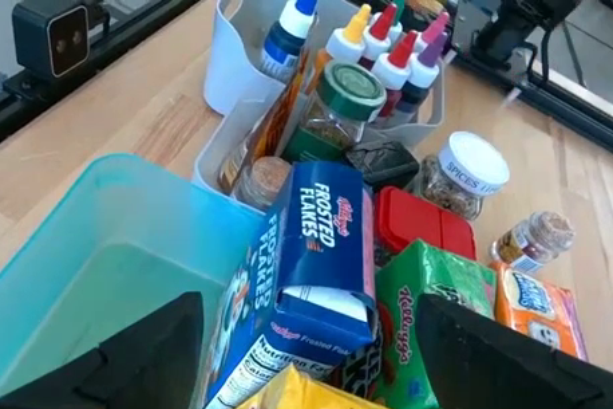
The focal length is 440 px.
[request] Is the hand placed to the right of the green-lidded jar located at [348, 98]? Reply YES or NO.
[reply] NO
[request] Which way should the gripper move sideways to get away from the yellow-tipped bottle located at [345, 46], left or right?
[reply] left
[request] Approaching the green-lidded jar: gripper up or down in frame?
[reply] up
